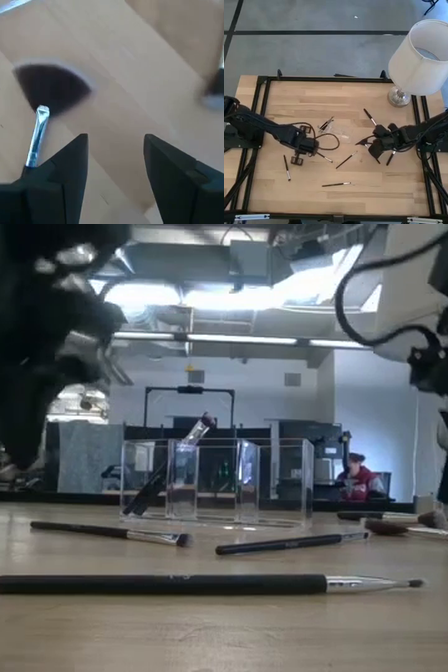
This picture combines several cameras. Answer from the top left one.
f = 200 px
the fan-headed brush seen at <52, 86> distance to camera ... 14 centimeters.
viewer distance to the point at <120, 108> ... 14 centimeters.
the point at <201, 18> camera range ... 15 centimeters.
the fan-headed brush seen at <52, 86>–the point at <211, 181> distance ... 11 centimeters.
nearest to cam (the point at <178, 122>|the point at <211, 181>) ... The point at <211, 181>.
direct distance the point at <147, 106>–the point at <201, 18> ... 8 centimeters.
